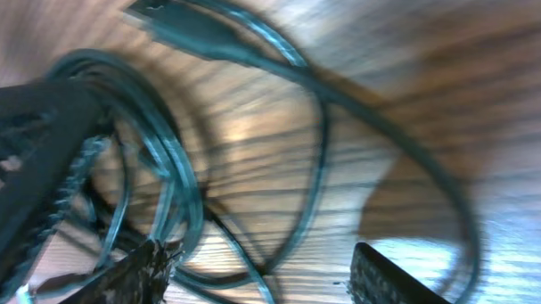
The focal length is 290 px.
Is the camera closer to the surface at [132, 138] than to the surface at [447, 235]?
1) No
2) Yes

1

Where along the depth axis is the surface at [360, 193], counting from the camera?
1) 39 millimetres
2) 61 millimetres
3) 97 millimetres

3

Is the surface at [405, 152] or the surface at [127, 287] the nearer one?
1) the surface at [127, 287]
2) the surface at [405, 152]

1

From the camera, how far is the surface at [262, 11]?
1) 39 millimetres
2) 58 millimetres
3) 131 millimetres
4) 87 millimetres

4

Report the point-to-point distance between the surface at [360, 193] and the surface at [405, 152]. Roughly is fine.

20 millimetres

